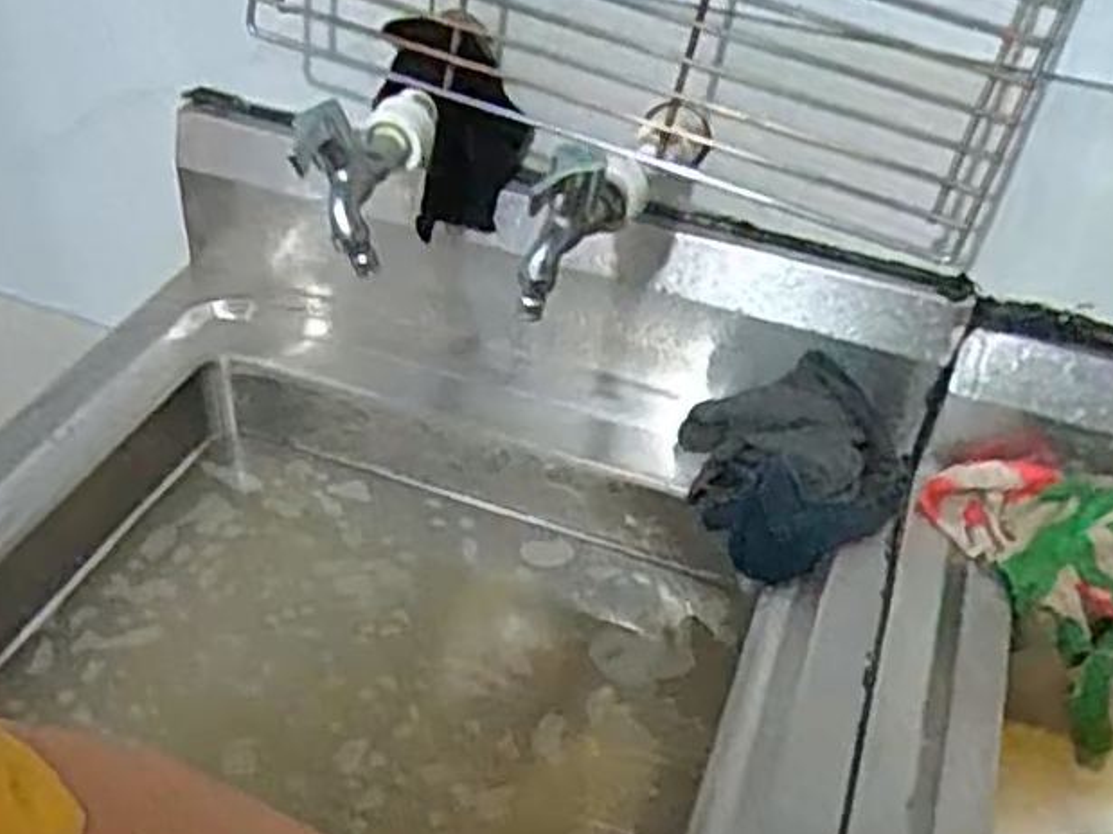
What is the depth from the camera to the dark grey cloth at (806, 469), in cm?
81.0
